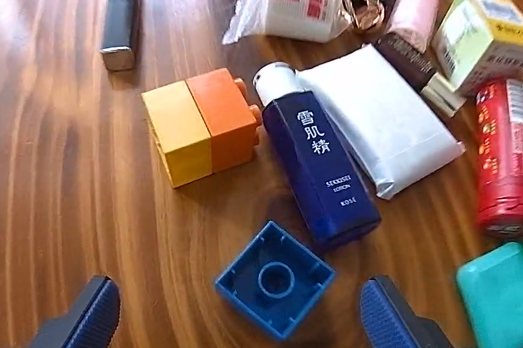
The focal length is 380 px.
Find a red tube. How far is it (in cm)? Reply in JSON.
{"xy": [509, 153], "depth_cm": 15.4}
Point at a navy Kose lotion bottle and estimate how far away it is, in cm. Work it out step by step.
Location: (319, 166)
Edge pixels: (282, 166), (339, 138)
Apparent size = √((339 − 282)² + (166 − 138)²) = 64 px
Physical size ≈ 2.7 cm
Distance = focal length × physical size ÷ apparent size = 380 × 2.7 ÷ 64 = 16.0 cm
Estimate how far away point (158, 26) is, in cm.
21.5
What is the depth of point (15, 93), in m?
0.191
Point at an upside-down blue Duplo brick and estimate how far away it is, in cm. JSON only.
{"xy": [275, 279], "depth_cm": 13.5}
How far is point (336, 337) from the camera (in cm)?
14.3
